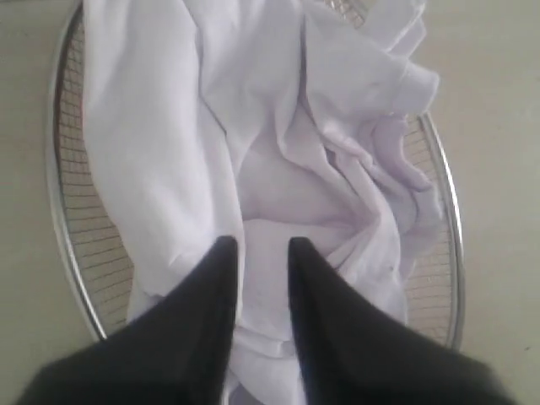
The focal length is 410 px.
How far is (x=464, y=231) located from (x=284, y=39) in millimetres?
204

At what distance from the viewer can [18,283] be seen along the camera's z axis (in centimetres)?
26.7

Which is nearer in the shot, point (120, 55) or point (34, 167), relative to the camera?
point (120, 55)

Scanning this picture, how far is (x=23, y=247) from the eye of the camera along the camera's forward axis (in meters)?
0.271

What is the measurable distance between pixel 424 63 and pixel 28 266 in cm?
33.3

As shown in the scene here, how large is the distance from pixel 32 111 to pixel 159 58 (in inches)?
5.01

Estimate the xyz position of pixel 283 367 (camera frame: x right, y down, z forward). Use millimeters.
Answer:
(8, 100, 228)

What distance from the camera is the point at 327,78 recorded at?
0.246 metres

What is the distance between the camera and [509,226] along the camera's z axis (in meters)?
0.335

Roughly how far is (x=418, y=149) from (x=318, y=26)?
0.452ft

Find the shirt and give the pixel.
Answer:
(278, 168)

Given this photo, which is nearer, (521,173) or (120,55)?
(120,55)

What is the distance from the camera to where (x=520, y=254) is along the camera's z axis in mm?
332

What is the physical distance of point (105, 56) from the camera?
0.694 ft

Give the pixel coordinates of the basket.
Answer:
(60, 194)

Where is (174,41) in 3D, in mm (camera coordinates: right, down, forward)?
(-50, -75, 222)

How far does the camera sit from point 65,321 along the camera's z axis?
10.53 inches

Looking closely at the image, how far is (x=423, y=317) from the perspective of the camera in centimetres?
30.7
